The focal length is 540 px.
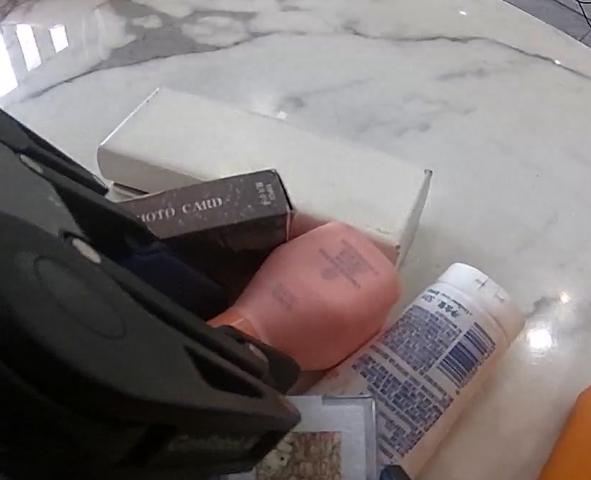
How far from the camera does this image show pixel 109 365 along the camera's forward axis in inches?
2.64

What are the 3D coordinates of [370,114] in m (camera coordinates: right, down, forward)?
(0.046, -0.079, 0.330)

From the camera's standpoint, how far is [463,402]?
0.200 metres

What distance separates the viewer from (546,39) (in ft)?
1.390

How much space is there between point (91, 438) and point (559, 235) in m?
0.280

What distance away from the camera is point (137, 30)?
388mm

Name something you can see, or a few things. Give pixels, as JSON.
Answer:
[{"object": "clear plastic case", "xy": [304, 476]}]

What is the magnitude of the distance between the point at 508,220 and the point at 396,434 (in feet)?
0.487

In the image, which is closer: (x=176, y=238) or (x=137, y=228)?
(x=137, y=228)

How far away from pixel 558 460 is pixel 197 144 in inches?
8.49

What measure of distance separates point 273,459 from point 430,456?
87 millimetres

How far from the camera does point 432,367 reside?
0.202 metres

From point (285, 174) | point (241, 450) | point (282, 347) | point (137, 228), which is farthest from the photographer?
point (285, 174)

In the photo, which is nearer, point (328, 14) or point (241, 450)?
point (241, 450)

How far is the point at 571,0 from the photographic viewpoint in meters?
1.378

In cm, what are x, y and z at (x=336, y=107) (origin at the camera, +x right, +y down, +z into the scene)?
(2.5, -8.4, 33.3)

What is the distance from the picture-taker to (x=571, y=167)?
1.043 feet

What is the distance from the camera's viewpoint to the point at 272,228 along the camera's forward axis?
8.05 inches
